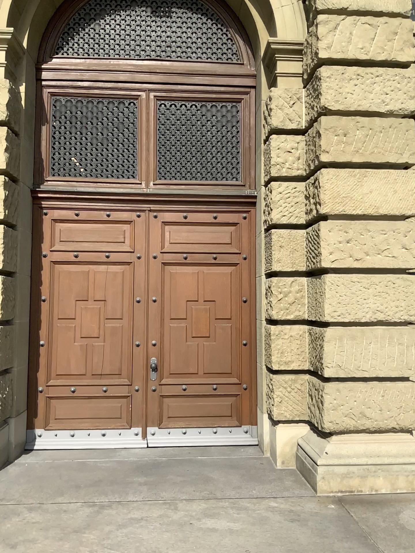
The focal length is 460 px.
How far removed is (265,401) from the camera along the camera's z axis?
498 cm

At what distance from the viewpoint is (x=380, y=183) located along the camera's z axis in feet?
14.4

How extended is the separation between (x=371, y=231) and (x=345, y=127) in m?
1.04

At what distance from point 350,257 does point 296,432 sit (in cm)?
180

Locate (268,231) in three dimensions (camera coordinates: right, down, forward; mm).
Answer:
(663, -425, 4969)

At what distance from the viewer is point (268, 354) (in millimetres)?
4910

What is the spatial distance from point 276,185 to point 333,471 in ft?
9.31

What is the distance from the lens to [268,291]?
4.89 meters

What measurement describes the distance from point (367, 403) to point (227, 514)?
162 centimetres

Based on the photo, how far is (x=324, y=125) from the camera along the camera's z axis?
14.8 feet

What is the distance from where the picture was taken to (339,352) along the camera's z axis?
432cm

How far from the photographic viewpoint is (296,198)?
4.79 metres

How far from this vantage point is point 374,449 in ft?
13.5

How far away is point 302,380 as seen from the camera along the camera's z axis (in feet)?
15.2

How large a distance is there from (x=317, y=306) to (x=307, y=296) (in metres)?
0.15

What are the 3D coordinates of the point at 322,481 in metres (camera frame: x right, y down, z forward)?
(1.00, 1.84, 4.00)

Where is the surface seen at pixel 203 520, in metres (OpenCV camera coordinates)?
(-0.03, 1.88, 3.46)
